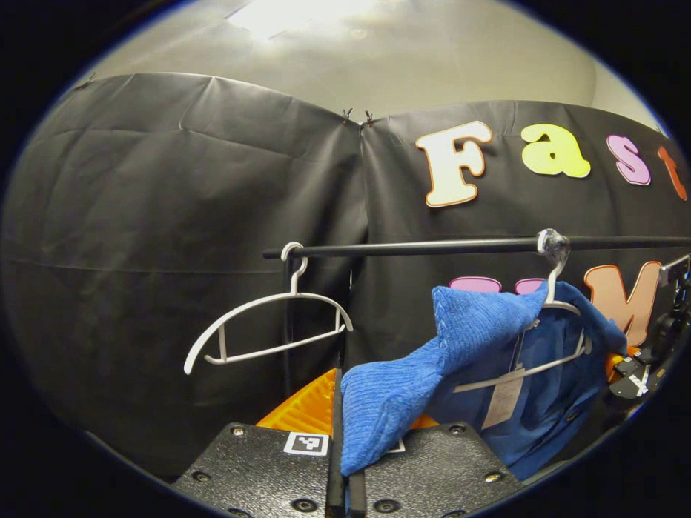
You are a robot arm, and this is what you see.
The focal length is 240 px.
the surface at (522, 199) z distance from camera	51 cm
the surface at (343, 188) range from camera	80 cm
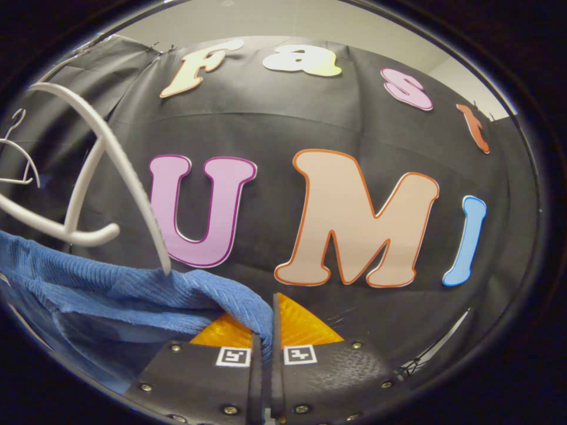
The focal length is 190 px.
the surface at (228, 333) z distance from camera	8 cm
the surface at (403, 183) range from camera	35 cm
